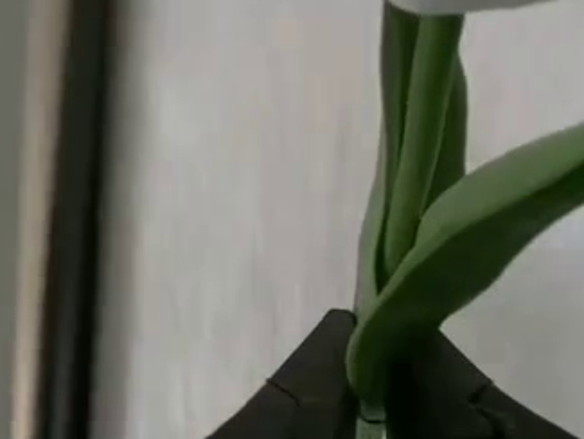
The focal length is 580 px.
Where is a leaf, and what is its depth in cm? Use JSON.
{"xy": [529, 188], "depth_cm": 8.4}
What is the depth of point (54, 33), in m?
0.250
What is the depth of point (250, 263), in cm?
24.3
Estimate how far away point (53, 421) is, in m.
0.253
